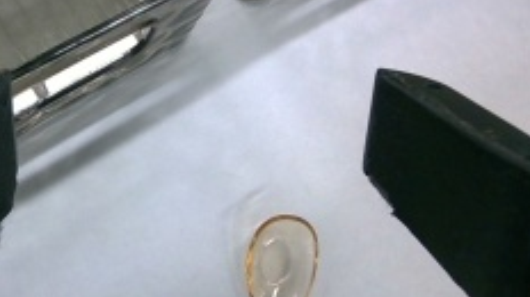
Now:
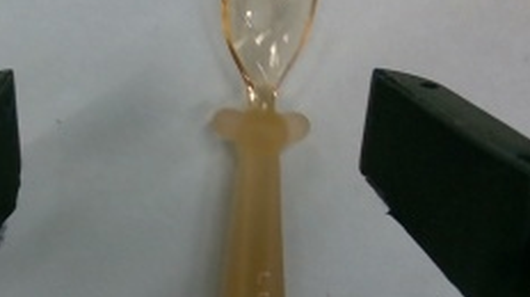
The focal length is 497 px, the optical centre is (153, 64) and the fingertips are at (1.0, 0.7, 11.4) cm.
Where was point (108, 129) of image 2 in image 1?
out of view
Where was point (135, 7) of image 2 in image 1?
[179, 261]
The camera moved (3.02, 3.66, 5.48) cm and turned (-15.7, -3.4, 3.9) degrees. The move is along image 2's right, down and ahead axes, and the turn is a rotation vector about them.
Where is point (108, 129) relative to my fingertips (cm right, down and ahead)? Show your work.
In image 1: out of view, so can't triangulate
Estimated depth ~ 14.4 cm
Right of the camera = (x - centre x) * depth / focal length = (108 - 153) * 14.4 / 497 = -1.3 cm
Down from the camera = (y - centre y) * depth / focal length = (129 - 64) * 14.4 / 497 = 1.9 cm
Offset = (right, down, depth) - fingertips = (-1.3, 1.9, 14.4) - (1.0, 0.7, 11.4) = (-2.3, 1.2, 3.0) cm
Between the fingers? no
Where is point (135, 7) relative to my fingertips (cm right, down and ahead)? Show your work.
In image 1: (179, 261)
Lens distortion: small
Corrected for the turn = (179, 261) rotated by (15.7, 3.4, -3.9) degrees = (214, 113)
Disparity in y = 113 - 7 = 106 px
Pixels from centre = 113 - 64 = 49 px
Depth = (focal length * move down - pixels from centre * move ahead) / disparity = (497 * 3.66 - 49 * 5.48) / 106 = (1819.02 - 268.52) / 106 = 1550.5 / 106 = 14.6 cm
Right of the camera = (x - centre x) * depth / focal length = (135 - 153) * 14.6 / 497 = -0.5 cm
Down from the camera = (y - centre y) * depth / focal length = (7 - 64) * 14.6 / 497 = -1.7 cm
Offset = (right, down, depth) - fingertips = (-0.5, -1.7, 14.6) - (1.0, 0.7, 11.4) = (-1.5, -2.4, 3.2) cm
Between the fingers? no
